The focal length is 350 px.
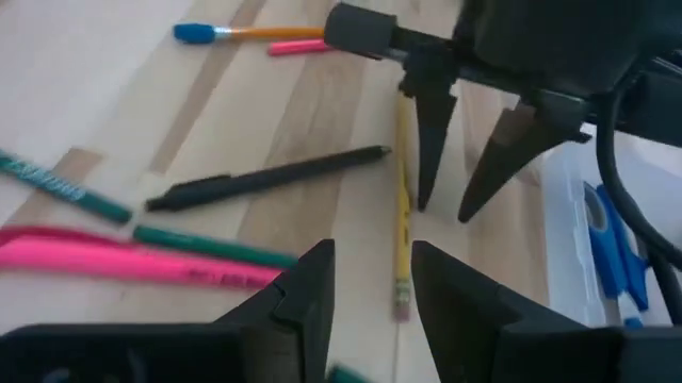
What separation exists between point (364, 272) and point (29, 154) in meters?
0.17

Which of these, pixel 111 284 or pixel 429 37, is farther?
pixel 429 37

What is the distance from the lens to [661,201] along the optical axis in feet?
0.90

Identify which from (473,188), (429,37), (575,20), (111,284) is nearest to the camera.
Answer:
(575,20)

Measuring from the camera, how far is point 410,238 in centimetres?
20.1

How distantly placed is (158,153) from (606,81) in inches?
7.84

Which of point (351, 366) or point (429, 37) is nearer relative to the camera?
point (351, 366)

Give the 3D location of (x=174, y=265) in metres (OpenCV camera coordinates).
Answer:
(-0.070, 0.030, 0.143)

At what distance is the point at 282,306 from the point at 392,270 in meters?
0.13

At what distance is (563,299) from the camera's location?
19.3 centimetres

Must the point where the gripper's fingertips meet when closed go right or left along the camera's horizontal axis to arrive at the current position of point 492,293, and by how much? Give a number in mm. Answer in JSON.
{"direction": "right", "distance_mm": 20}

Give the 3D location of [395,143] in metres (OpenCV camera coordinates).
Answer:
(0.036, -0.035, 0.239)

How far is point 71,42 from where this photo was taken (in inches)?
7.64

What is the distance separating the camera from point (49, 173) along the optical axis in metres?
0.15

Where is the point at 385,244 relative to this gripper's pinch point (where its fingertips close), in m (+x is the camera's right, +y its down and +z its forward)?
(0.013, 0.009, 0.085)

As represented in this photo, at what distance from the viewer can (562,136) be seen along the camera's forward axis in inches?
6.65

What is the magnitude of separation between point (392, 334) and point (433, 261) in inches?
3.74

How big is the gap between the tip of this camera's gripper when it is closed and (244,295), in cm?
7.6

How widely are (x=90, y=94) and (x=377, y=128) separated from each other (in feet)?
0.55

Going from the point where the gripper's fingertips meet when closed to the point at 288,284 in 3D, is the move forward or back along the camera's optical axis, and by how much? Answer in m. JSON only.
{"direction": "back", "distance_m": 0.035}

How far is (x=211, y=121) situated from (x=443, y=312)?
0.17 metres

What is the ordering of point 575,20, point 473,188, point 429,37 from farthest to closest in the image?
point 473,188 > point 429,37 > point 575,20

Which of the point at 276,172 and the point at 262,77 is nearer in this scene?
the point at 276,172

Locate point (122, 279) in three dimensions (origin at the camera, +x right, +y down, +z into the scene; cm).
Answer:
(-9.2, 3.5, 14.2)

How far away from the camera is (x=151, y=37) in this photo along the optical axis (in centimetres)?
21.6

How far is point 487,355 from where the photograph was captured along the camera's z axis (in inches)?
2.44

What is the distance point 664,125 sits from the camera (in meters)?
0.16
